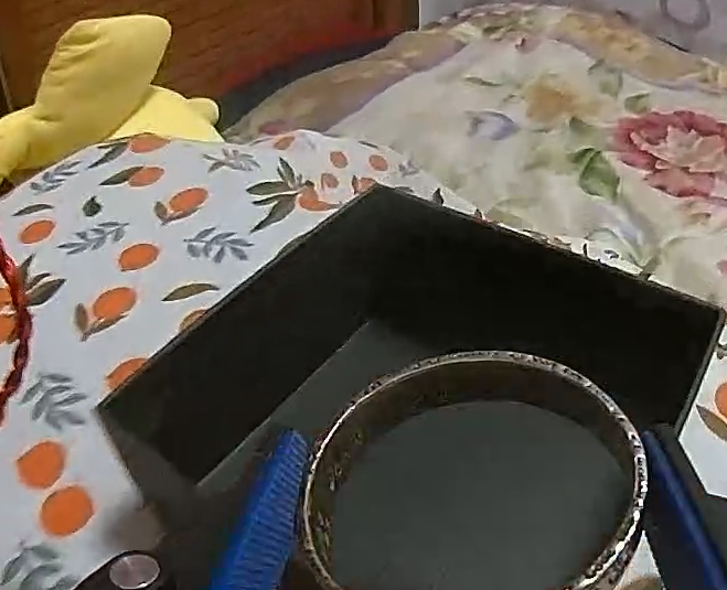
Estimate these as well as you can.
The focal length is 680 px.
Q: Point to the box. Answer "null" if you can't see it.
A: <476, 300>
